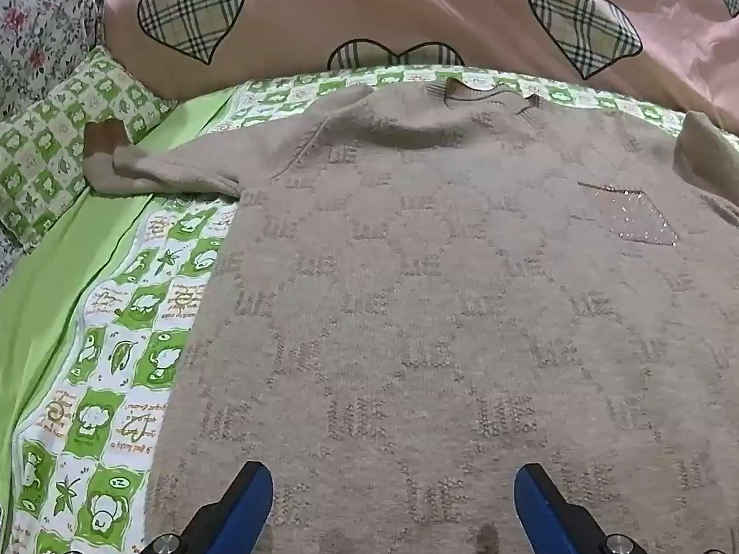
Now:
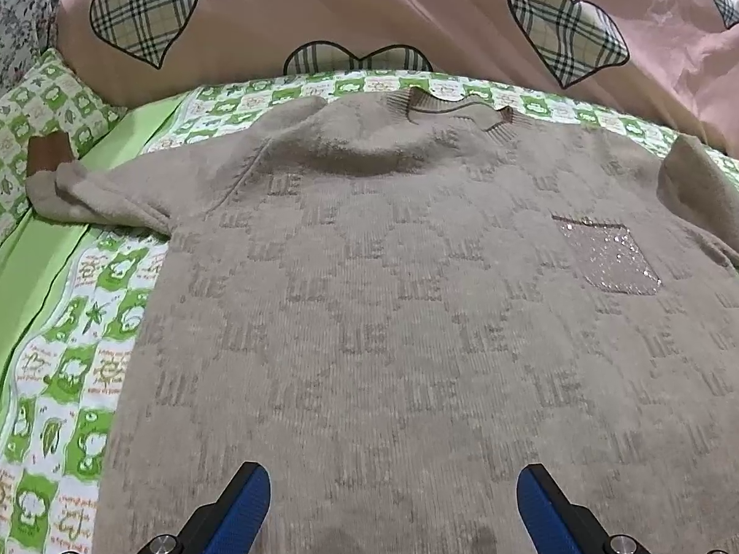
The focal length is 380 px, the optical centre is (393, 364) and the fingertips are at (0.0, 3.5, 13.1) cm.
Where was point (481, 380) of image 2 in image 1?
[523, 295]
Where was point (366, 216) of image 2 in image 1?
[416, 179]
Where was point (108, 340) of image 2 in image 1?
[182, 276]
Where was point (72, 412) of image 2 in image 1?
[144, 336]
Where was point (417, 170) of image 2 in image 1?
[458, 145]
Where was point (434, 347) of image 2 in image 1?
[481, 272]
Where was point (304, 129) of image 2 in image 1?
[357, 109]
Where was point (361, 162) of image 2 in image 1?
[409, 137]
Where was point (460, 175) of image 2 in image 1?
[496, 150]
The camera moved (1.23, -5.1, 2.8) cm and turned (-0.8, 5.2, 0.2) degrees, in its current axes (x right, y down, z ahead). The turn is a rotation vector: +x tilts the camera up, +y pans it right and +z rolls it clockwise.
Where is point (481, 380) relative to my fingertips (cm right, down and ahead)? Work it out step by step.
Same point in image 1: (523, 295)
Lens distortion: small
Without the rotation = (523, 295) rotated by (0.8, -5.2, -0.2) degrees = (486, 291)
Shift in y = 291 - 380 = -89 px
Pixels from centre = 291 - 364 = -73 px
Depth = (focal length * move down - pixels from centre * move ahead) / shift = (380 * (-5.1) - (-73) * 2.8) / (-89) = (-1938 - (-204.4)) / (-89) = -1733.6 / (-89) = 19.5 cm
Right of the camera = (x - centre x) * depth / focal length = (481 - 393) * 19.5 / 380 = 4.5 cm
Down from the camera = (y - centre y) * depth / focal length = (380 - 364) * 19.5 / 380 = 0.8 cm
From the fingertips = (right, down, depth) - fingertips = (4.5, 0.8, 19.5) - (0.0, 3.5, 13.1) = (4.5, -2.7, 6.4) cm
Between the fingers? no
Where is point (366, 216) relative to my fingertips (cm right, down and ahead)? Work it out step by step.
Same point in image 1: (416, 179)
Lens distortion: too large to triangulate
Depth: about 25.9 cm
Right of the camera: about -2.0 cm
Down from the camera: about -10.7 cm
From the fingertips = (right, down, depth) - fingertips = (-2.0, -10.7, 25.9) - (0.0, 3.5, 13.1) = (-2.0, -14.2, 12.8) cm
Between the fingers? no
